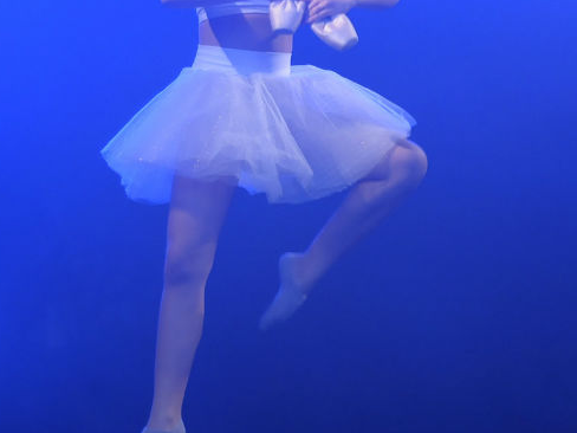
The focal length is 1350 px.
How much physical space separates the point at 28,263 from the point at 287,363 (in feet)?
2.83

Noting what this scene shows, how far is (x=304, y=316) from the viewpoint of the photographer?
427 centimetres

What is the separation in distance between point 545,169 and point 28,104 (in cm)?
168

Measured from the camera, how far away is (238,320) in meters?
4.20

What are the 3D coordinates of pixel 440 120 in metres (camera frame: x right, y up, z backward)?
(0.49, 0.31, -4.40)

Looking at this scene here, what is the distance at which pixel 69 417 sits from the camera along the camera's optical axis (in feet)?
13.3

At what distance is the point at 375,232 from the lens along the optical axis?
4338 millimetres

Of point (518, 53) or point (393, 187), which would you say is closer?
point (393, 187)

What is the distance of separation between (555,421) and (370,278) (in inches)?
29.7

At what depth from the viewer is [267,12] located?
129 inches

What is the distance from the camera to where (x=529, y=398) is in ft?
14.5

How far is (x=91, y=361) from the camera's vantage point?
4.07 metres

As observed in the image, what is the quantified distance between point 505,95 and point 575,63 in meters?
0.27

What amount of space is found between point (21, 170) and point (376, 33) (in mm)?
1224

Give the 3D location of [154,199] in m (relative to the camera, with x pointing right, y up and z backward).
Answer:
(-0.32, 0.04, -3.25)

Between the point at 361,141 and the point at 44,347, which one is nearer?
the point at 361,141

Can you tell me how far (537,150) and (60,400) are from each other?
1730 mm

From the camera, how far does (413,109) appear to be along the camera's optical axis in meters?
4.37

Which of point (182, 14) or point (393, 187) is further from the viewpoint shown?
point (182, 14)

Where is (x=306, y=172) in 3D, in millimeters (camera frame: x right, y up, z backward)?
(42, 102, -3099)

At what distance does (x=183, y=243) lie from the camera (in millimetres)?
3232
